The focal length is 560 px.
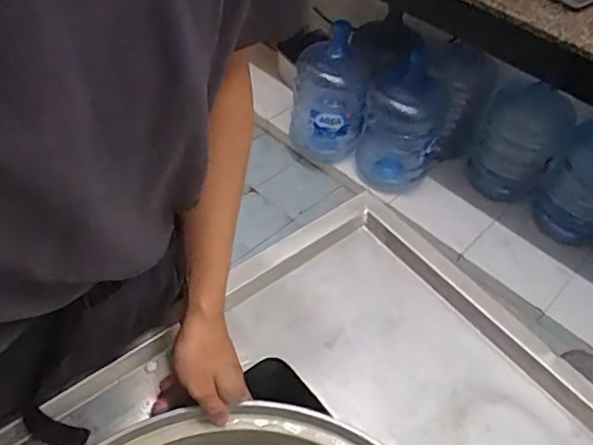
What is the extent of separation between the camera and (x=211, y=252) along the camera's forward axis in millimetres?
535

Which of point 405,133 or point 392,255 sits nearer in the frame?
point 392,255

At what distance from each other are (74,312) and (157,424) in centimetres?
16.7

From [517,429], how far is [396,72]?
144.0 cm

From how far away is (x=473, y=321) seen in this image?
2.357ft

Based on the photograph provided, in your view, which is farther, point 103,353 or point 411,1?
point 411,1

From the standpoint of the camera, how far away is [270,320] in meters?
0.695

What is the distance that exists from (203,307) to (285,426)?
15.8 centimetres

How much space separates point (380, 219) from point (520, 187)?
128.2 centimetres

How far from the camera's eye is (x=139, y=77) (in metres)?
0.292

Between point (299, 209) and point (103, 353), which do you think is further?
point (299, 209)

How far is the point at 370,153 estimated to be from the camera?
6.309 feet

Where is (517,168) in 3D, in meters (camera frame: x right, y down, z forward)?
(0.758, -0.184, 1.900)

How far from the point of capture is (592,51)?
1.183m

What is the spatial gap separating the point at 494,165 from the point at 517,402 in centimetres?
139.7

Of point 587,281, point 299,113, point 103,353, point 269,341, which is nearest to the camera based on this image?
point 103,353

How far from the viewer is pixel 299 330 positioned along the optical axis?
0.697 metres

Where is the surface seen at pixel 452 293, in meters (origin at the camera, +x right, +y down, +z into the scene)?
(0.207, 0.094, 0.737)

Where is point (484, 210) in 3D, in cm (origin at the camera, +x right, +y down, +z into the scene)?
(65.5, -4.2, 193.5)

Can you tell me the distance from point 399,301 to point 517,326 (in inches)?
5.85

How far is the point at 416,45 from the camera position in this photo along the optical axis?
1.854 meters

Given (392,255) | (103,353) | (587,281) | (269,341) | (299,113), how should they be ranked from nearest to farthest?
(103,353) < (269,341) < (392,255) < (587,281) < (299,113)

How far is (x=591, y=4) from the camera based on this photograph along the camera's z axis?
1.338 metres
